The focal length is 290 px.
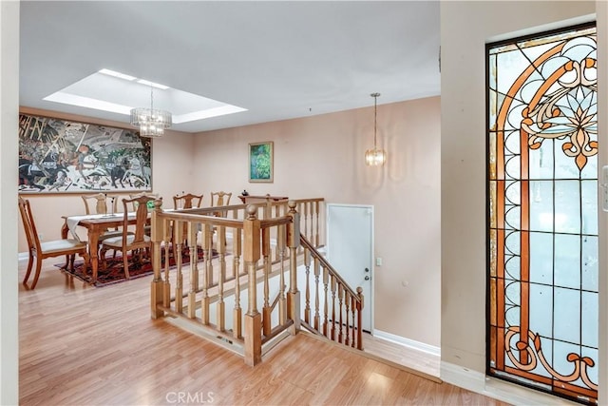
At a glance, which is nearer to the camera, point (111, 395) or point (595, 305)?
point (595, 305)

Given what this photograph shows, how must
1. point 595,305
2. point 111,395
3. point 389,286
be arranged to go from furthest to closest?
point 389,286, point 111,395, point 595,305

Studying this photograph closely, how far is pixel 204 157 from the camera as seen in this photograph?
7070mm

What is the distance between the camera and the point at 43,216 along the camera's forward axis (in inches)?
192

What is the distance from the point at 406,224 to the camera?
457cm

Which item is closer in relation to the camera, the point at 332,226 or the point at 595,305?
the point at 595,305

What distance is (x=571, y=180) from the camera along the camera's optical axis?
1437 mm

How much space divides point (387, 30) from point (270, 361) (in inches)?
107

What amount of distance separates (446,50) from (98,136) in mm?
6036

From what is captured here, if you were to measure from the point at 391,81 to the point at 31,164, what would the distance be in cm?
560

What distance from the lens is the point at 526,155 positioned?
5.03 feet

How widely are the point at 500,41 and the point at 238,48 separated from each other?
216cm

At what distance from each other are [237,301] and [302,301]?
99.6 inches

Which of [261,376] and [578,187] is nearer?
[578,187]

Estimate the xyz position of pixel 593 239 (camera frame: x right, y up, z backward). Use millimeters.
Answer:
(1381, -172, -1397)

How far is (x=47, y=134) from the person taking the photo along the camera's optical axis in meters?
4.84

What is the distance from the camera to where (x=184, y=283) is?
3643 mm

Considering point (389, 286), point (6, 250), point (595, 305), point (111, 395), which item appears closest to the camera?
point (6, 250)

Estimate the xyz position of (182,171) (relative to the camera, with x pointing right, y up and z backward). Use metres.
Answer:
(-2.91, 0.75, -7.04)

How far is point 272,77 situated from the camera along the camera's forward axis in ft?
11.5

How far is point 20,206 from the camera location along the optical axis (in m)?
3.24

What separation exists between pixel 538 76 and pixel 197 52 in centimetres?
277

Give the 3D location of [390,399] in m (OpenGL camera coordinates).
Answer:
(0.48, -1.09, -1.63)
